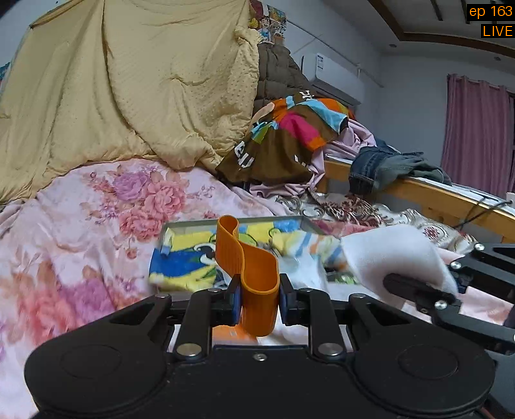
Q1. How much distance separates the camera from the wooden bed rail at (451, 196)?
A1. 47.6 centimetres

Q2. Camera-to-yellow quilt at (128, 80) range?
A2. 76.2 centimetres

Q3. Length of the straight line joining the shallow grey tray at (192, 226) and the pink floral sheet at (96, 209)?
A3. 27.9 centimetres

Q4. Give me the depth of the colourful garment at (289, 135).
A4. 74.4 centimetres

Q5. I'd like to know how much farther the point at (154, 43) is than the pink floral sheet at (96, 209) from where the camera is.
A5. 30.0 centimetres

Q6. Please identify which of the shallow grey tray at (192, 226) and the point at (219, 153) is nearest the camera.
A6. The shallow grey tray at (192, 226)

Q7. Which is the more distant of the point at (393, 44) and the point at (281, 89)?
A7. The point at (393, 44)

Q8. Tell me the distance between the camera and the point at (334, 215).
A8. 59.4 centimetres

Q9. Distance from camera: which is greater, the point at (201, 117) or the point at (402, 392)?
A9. The point at (201, 117)

